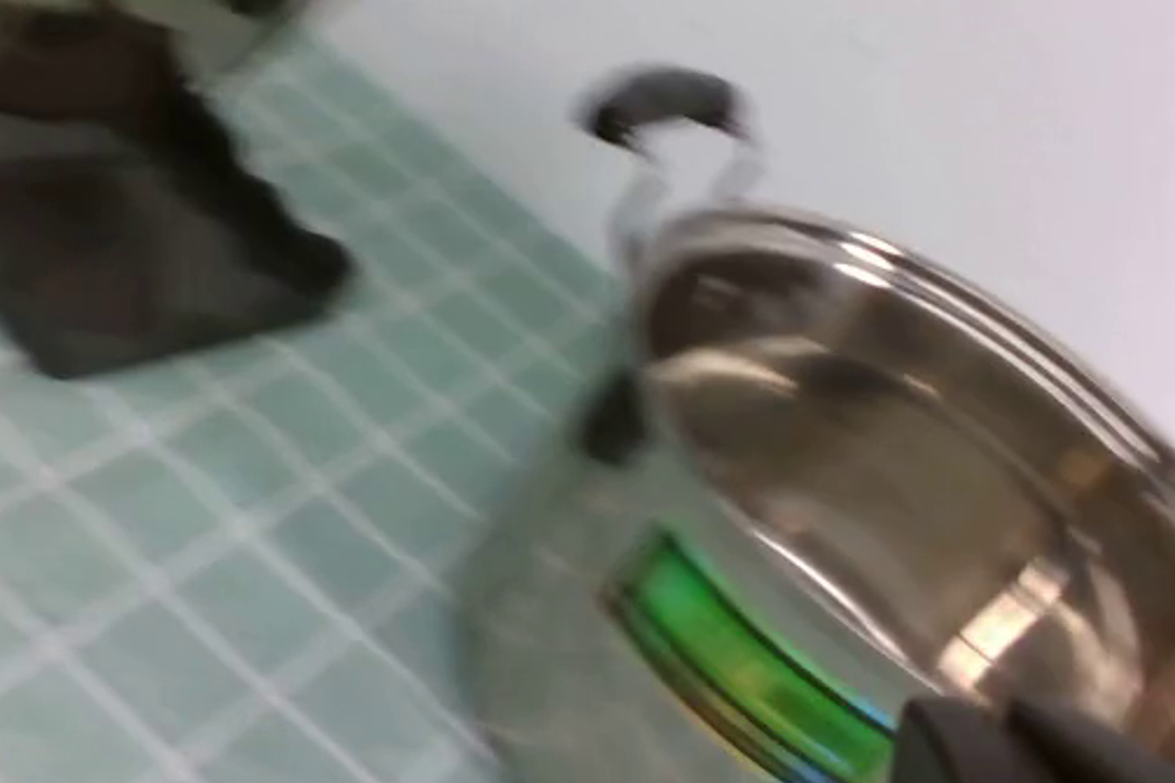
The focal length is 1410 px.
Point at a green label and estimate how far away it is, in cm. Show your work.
Pixel: (797, 725)
Endpoints: (623, 577), (865, 779)
Size in the image = √((865 − 623)² + (779 − 577)²) = 315 px
Actual size ≈ 7.6 cm
Distance = focal length × actual size ÷ size in the image = 1410 × 7.6 ÷ 315 = 34.0 cm
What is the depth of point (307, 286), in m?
0.531
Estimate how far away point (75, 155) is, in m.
0.527
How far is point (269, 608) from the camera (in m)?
0.419
